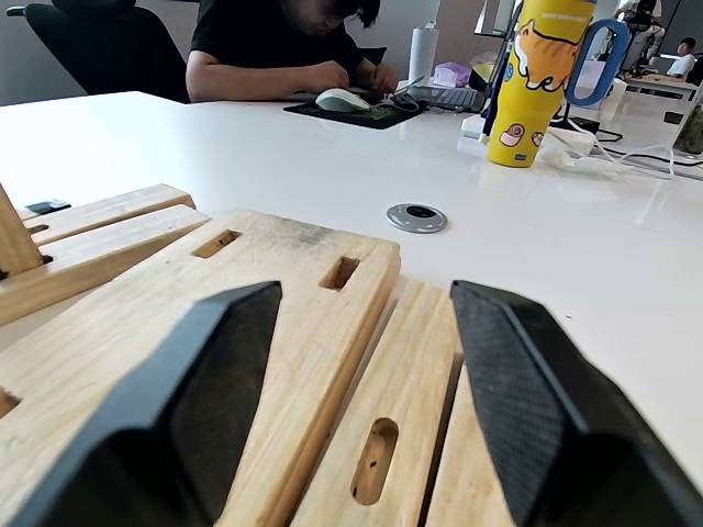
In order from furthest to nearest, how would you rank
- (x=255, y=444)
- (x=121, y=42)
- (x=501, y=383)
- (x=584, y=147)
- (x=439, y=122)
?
(x=121, y=42) → (x=439, y=122) → (x=584, y=147) → (x=255, y=444) → (x=501, y=383)

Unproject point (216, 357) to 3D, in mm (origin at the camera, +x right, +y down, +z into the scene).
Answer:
(-27, 15, 65)

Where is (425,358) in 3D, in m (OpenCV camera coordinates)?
(0.032, 0.036, 0.153)

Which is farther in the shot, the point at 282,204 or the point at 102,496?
the point at 282,204

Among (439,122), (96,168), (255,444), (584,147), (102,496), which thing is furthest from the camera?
(439,122)

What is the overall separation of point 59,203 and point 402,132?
521 mm

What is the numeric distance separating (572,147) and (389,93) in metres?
0.58

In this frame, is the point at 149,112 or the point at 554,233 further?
the point at 149,112

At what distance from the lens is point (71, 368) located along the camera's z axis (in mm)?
131

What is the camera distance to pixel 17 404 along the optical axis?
0.397 ft

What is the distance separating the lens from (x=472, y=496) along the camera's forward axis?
107mm

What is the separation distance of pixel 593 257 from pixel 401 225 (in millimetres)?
162

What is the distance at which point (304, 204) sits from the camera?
0.33 metres

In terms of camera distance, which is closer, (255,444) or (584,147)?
(255,444)

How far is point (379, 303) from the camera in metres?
0.19

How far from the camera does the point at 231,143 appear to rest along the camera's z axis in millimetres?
480

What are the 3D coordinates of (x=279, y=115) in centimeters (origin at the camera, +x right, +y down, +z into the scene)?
(-15.2, -32.4, 65.9)

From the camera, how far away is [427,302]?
0.19 meters

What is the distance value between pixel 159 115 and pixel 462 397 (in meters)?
0.68

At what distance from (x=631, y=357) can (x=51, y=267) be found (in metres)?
0.33

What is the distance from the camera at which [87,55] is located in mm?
932

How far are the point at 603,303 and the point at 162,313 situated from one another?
27.0cm

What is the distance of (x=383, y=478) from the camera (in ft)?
0.39
